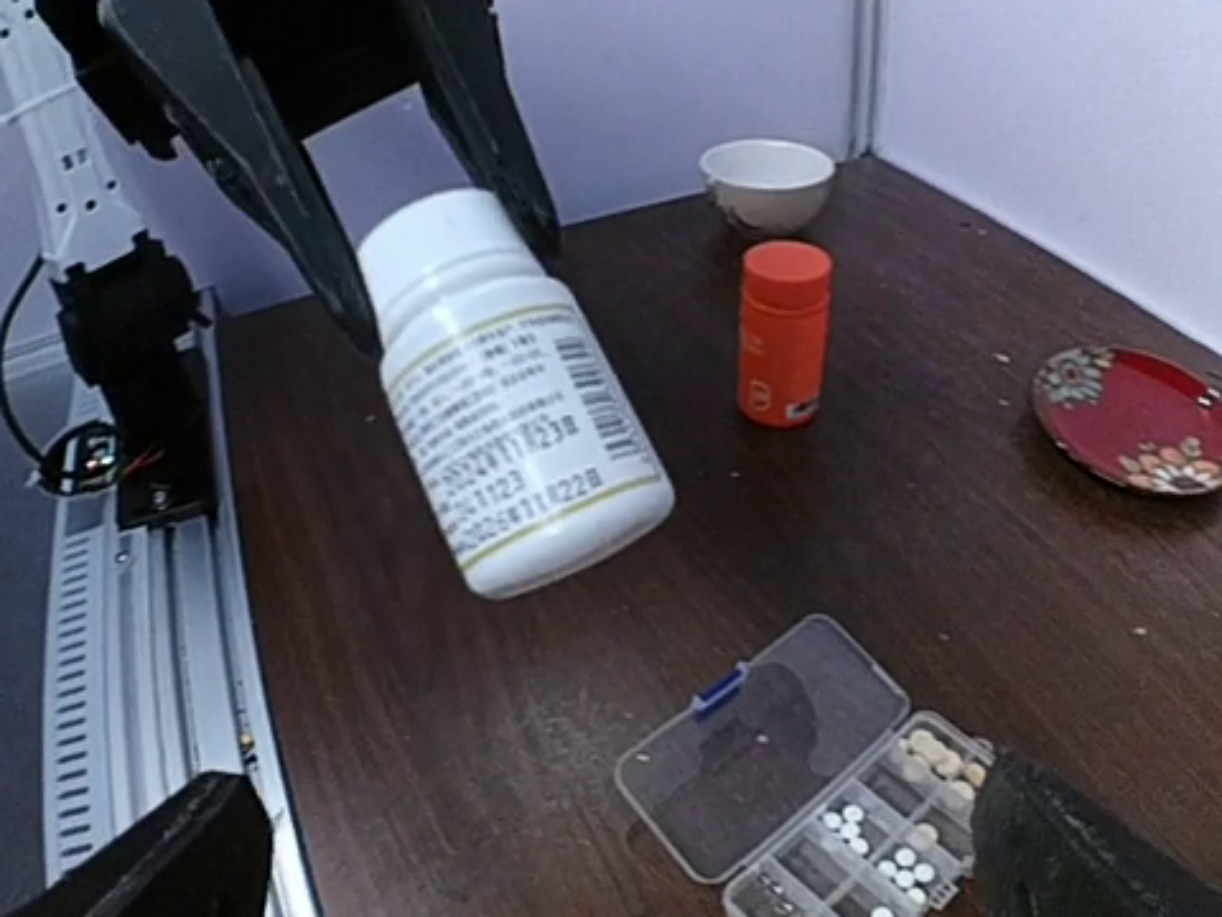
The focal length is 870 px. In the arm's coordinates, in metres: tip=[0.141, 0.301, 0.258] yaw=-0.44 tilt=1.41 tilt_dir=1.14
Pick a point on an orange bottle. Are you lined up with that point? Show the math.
Orange bottle: pixel (780, 332)
Where the gripper would land if lowered vertically: below the image
Gap right in the image ≈ 0.087 m
Gap up in the image ≈ 0.383 m
Image right, in the arm's axes = (cos(yaw), sin(yaw)) = (cos(-0.44), sin(-0.44)) = (0.905, -0.426)
Image up, in the arm's axes = (-sin(yaw), cos(yaw)) = (0.426, 0.905)
Move = gap right × image right + gap up × image up = 0.087 × (0.905, -0.426) + 0.383 × (0.426, 0.905) = (0.242, 0.310) m
New position = tip + move = (0.141, 0.301) + (0.242, 0.310) = (0.383, 0.611) m
Length of the move = √(0.242² + 0.310²) = 0.393 m
Lined up (within 0.02 m)? 0.393 ≥ 0.02, so no
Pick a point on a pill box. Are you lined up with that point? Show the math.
Pill box: pixel (759, 752)
Where the gripper would land if lowered vertically: below the image
Gap right in the image ≈ 0.051 m
Gap up in the image ≈ 0.158 m
Image right, in the arm's axes = (cos(yaw), sin(yaw)) = (cos(-0.44), sin(-0.44)) = (0.905, -0.426)
Image up, in the arm's axes = (-sin(yaw), cos(yaw)) = (0.426, 0.905)
Move = gap right × image right + gap up × image up = 0.051 × (0.905, -0.426) + 0.158 × (0.426, 0.905) = (0.113, 0.121) m
New position = tip + move = (0.141, 0.301) + (0.113, 0.121) = (0.254, 0.422) m
Length of the move = √(0.113² + 0.121²) = 0.166 m
Lined up (within 0.02 m)? 0.166 ≥ 0.02, so no
